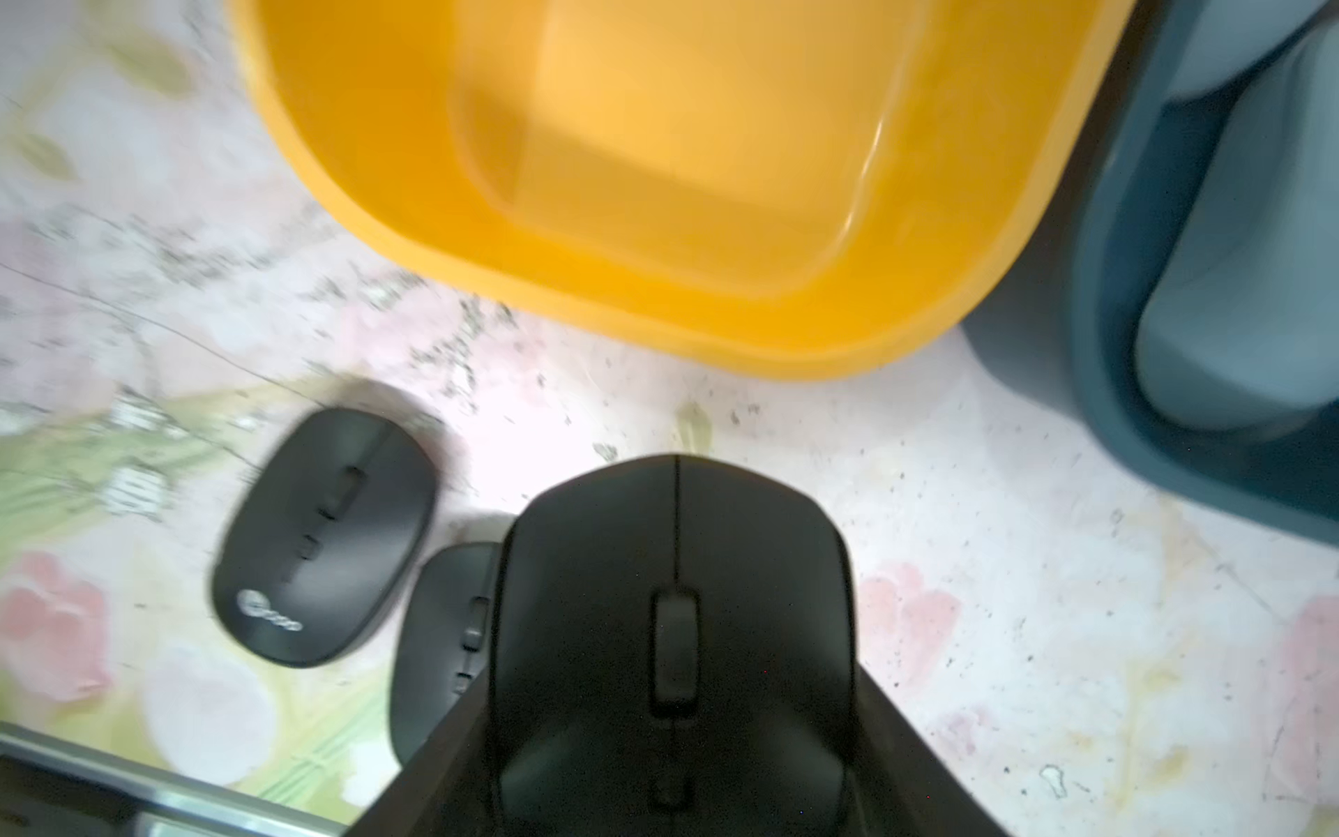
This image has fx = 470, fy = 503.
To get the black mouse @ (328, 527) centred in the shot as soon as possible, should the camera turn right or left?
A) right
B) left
B) left
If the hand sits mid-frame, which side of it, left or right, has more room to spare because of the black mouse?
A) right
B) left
A) right
